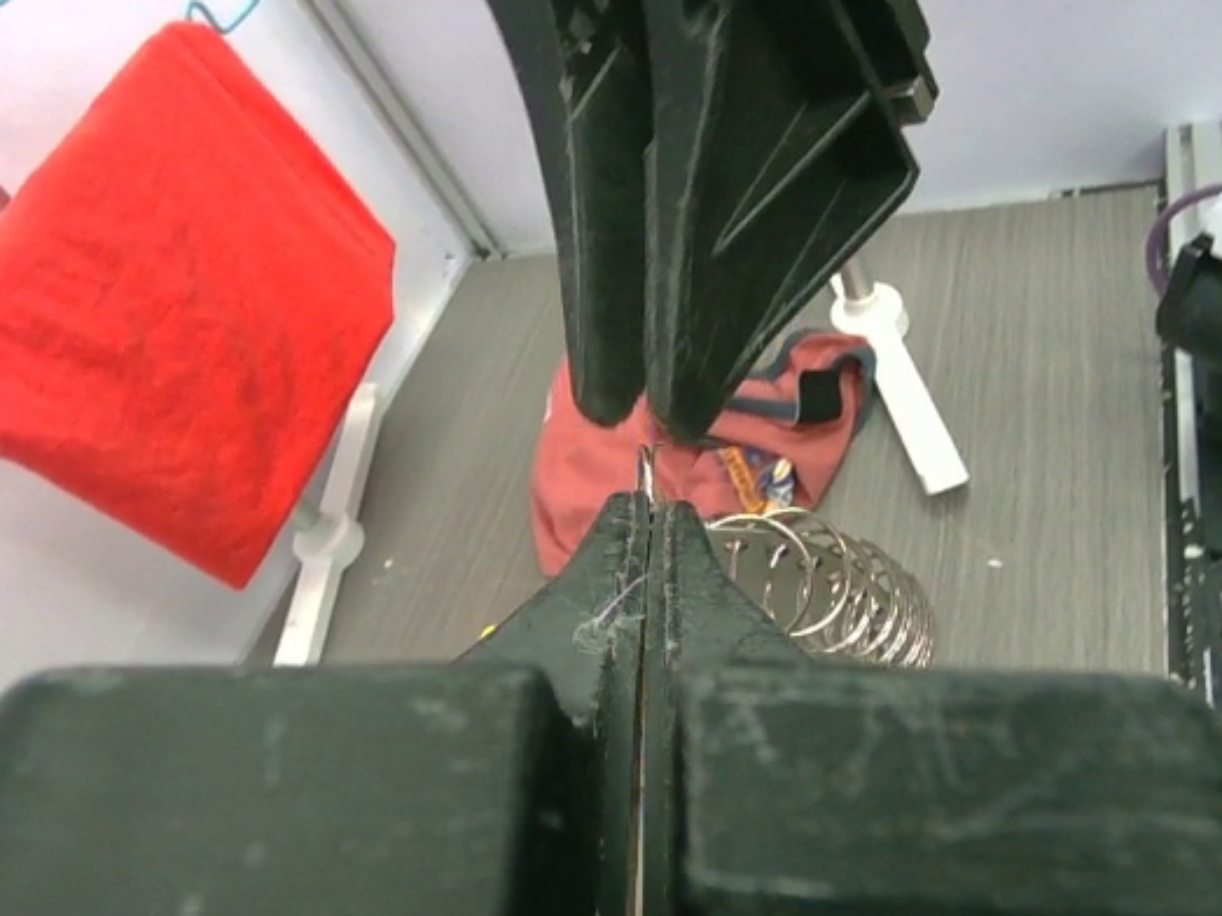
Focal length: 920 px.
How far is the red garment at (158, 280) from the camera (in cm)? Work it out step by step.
Physical size ≈ 25.3 cm
Edges: (15, 200), (354, 389)
Size in pixels = √((354 − 15)² + (389 − 200)²) = 388 px
Distance from the camera = focal length × physical size ÷ size in pixels = 920 × 25.3 ÷ 388 = 60.0 cm
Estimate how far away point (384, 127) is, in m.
0.974
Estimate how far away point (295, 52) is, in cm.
87.4
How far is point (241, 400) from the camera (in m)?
0.632
